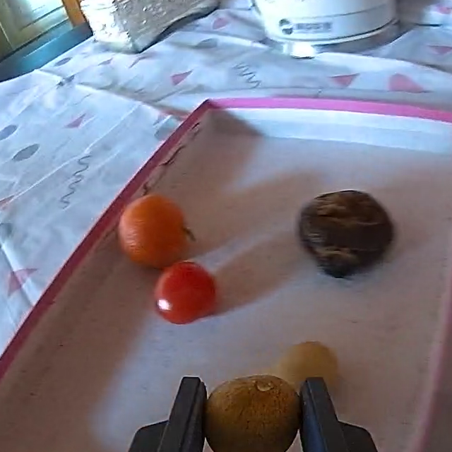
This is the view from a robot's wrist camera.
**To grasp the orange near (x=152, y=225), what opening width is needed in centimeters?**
About 3.8 cm.

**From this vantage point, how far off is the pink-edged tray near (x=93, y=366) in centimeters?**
About 20.8 cm.

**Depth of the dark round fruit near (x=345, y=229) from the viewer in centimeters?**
About 19.8 cm.

